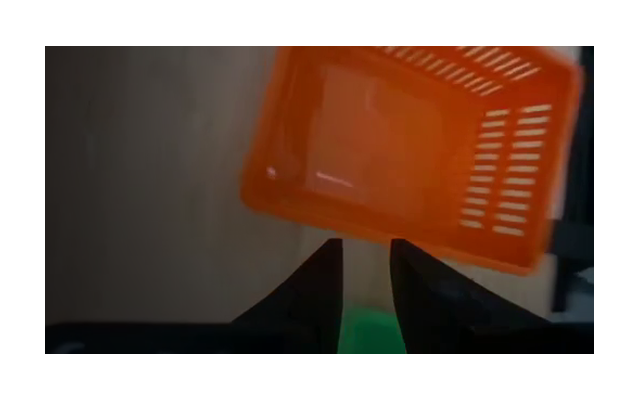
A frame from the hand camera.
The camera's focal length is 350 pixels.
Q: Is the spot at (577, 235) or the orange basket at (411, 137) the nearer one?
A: orange basket at (411, 137)
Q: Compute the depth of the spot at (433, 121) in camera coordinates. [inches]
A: 8.7
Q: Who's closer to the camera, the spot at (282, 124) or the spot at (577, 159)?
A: spot at (282, 124)
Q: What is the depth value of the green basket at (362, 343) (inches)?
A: 8.5
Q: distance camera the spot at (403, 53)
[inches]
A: 7.7
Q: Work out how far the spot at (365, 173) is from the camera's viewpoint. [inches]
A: 8.2
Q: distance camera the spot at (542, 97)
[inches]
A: 7.4
